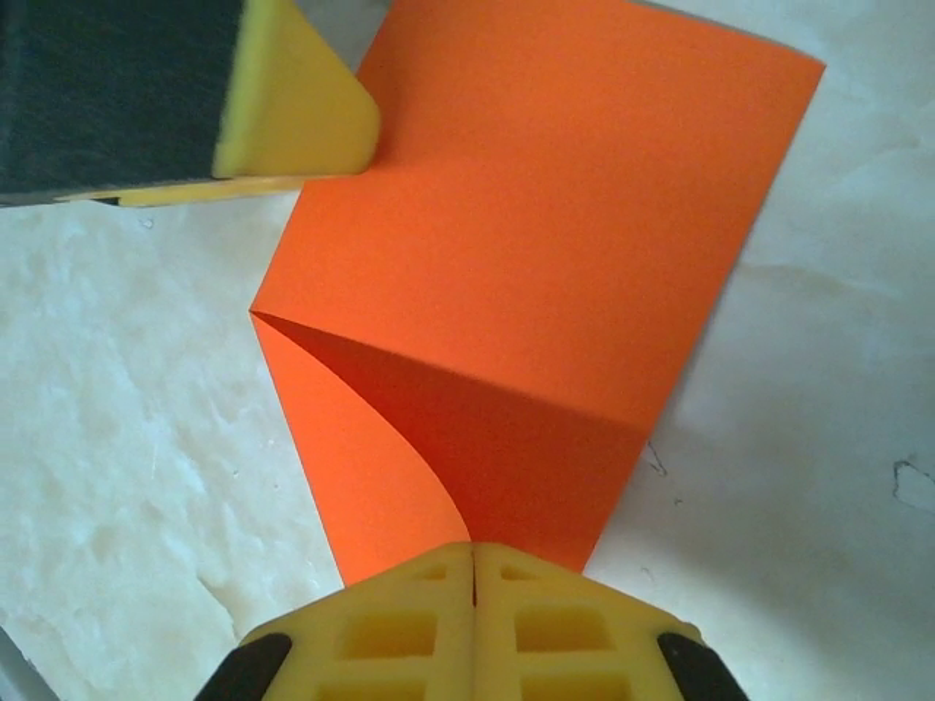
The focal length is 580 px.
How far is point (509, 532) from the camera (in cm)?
13.4
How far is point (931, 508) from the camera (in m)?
0.108
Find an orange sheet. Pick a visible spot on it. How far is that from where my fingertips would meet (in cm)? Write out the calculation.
Where the fingertips would meet: pixel (471, 573), depth ≈ 9.3 cm
Orange sheet: pixel (482, 307), depth ≈ 13.6 cm
Forward = object depth - fingertip depth = 13.6 - 9.3 = 4.3 cm
Right of the fingertips ≈ 0.3 cm
Down from the fingertips ≈ -4.7 cm
Distance = √(forward² + right² + down²) = √(4.3² + 0.3² + (-4.7)²) = 6.4 cm
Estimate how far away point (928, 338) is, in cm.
10.9
